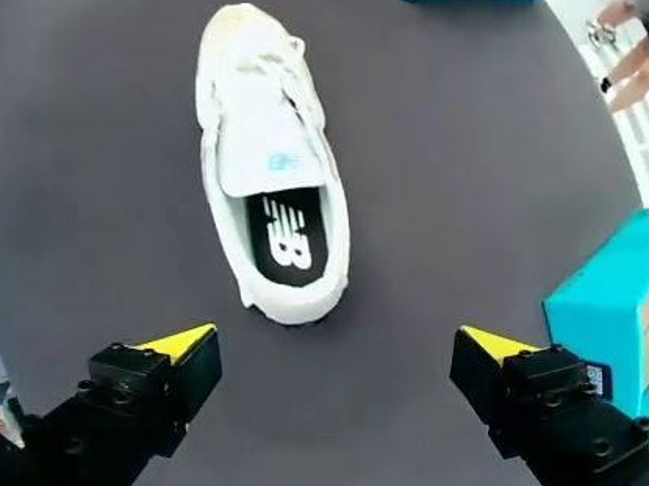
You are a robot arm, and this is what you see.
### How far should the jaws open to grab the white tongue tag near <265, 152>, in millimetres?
60 millimetres

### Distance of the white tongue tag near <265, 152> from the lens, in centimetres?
20.2 centimetres

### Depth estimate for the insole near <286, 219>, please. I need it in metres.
0.255 metres

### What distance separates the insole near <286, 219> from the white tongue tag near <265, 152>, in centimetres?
6.9 centimetres

